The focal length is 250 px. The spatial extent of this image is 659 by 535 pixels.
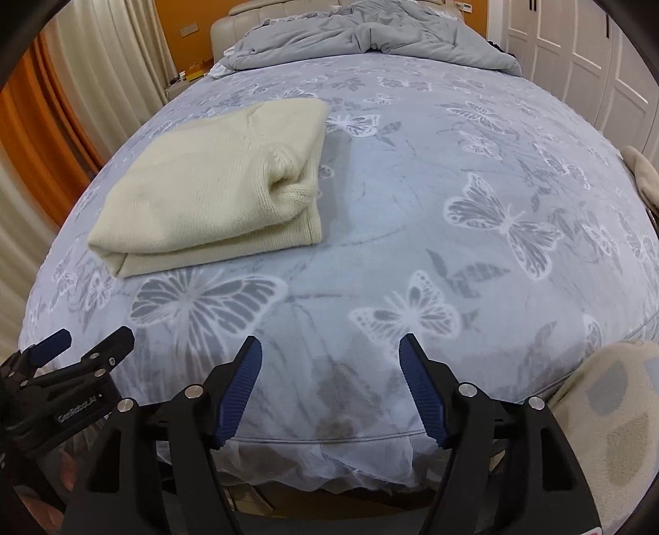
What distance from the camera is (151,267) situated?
199 millimetres

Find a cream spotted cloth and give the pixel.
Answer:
(609,419)

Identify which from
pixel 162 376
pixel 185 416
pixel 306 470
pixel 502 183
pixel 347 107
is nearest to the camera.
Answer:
pixel 185 416

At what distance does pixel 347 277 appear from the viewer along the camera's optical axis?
7.01 inches

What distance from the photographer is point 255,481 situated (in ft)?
0.395

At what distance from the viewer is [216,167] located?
7.21 inches

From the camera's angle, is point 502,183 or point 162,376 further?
point 502,183

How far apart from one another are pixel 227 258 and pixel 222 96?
0.627 meters

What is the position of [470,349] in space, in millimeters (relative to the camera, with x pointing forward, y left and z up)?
(143, -90, -46)

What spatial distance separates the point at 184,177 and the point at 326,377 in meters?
0.192

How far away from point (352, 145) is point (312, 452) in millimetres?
307

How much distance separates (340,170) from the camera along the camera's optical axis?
0.251m

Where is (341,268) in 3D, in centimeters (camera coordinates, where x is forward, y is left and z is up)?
(18.3, -0.8, 0.7)

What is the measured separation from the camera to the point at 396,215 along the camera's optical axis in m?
0.209

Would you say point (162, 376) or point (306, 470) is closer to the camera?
point (306, 470)

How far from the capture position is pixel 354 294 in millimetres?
171

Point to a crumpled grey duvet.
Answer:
(363,37)

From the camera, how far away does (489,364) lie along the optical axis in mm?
136
